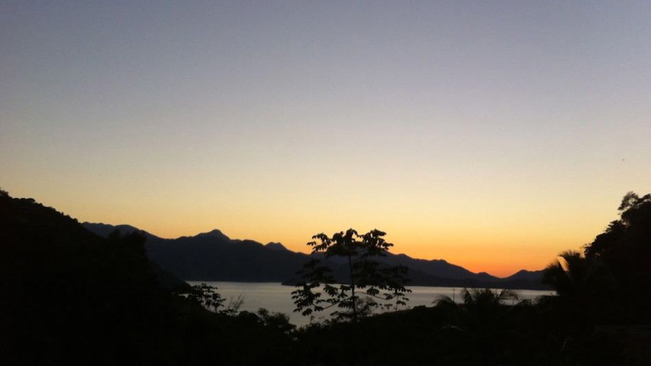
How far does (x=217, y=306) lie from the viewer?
45500mm

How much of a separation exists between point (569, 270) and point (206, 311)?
22.4m

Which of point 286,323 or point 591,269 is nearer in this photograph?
point 591,269

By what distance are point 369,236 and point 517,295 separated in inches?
280

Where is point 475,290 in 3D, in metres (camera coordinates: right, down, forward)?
(7.11, 5.09, 24.22)

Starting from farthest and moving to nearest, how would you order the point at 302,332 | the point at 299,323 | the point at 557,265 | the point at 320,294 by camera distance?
the point at 299,323 > the point at 302,332 > the point at 557,265 > the point at 320,294

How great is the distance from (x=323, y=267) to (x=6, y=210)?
16714 millimetres

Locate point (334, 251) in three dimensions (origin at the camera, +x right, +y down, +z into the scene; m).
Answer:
(0.42, 3.33, 24.92)

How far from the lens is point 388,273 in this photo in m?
25.3

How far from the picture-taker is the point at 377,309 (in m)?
28.6

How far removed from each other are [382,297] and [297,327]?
16.9m

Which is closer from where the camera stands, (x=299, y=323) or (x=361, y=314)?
(x=361, y=314)

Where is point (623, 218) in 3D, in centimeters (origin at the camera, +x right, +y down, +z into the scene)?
(3024, 358, 5169)

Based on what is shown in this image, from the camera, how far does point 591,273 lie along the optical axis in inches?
1109

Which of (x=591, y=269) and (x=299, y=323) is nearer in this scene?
(x=591, y=269)

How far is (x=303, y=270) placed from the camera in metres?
25.1

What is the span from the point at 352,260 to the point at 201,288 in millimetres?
23911

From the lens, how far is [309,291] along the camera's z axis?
80.3ft

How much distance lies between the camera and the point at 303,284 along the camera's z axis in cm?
2455

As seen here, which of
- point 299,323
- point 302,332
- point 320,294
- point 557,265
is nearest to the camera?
point 320,294

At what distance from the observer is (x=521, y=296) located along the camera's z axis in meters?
23.8

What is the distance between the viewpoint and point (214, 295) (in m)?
45.0

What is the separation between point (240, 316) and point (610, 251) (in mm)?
32410
